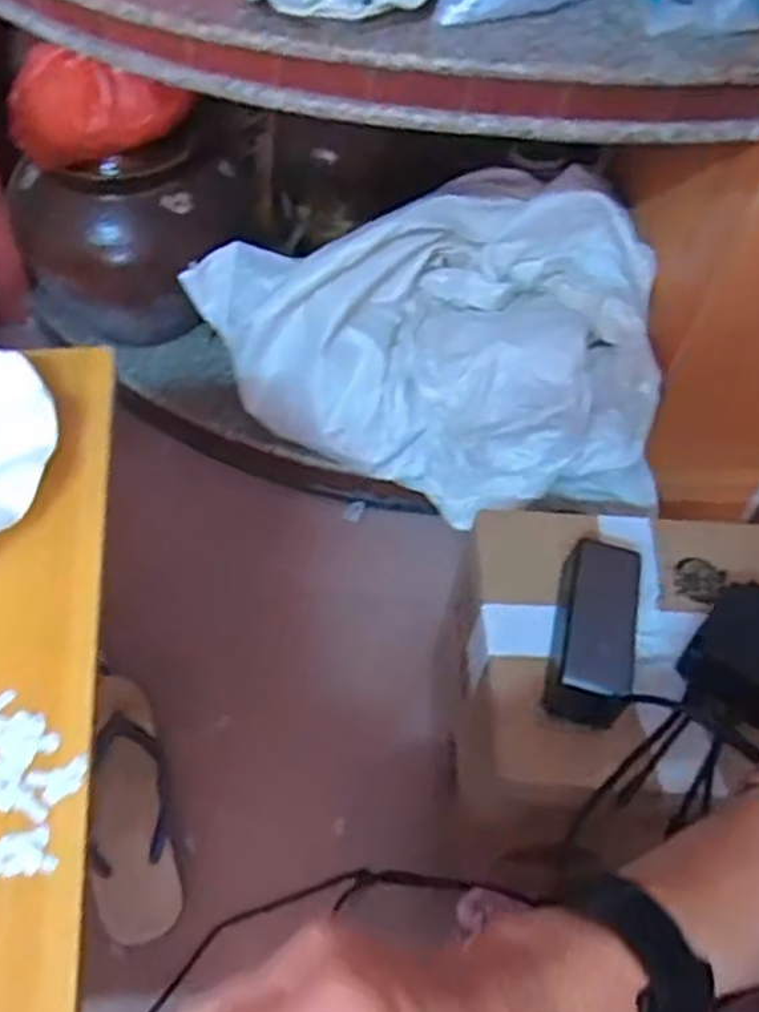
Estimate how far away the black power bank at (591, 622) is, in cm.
63.4
